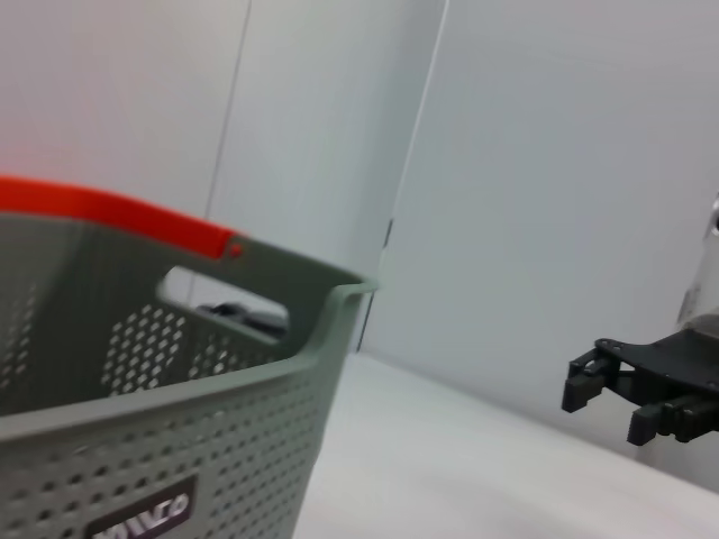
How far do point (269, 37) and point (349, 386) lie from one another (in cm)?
41.9

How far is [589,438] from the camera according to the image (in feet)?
2.931

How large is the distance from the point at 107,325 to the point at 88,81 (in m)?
0.177

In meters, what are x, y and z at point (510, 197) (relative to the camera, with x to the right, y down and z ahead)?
(0.213, -0.104, 0.925)

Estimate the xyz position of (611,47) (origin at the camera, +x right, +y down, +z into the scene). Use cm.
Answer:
(32.5, -28.5, 86.6)

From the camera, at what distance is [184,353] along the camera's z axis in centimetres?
48.4

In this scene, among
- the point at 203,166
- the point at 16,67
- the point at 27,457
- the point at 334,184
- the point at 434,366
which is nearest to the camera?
the point at 27,457

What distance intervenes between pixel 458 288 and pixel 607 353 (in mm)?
500

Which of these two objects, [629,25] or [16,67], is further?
[629,25]

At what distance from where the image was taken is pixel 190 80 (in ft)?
1.903

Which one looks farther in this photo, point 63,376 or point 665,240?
point 665,240

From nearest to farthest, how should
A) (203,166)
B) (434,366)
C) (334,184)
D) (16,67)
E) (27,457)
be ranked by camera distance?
(27,457) → (16,67) → (203,166) → (334,184) → (434,366)

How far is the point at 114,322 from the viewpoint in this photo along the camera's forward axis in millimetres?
503

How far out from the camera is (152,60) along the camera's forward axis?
540 mm

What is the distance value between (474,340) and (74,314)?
1.923 ft

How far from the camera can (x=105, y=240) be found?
500 millimetres

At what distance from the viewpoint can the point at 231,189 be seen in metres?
0.667

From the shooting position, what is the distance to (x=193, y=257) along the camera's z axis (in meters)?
0.483

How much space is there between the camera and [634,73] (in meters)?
0.859

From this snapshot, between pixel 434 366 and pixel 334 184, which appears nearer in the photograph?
pixel 334 184

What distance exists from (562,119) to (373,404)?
1.453 ft

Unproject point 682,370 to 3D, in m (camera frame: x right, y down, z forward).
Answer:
(0.204, 0.059, 0.428)

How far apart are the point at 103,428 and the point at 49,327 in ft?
0.975
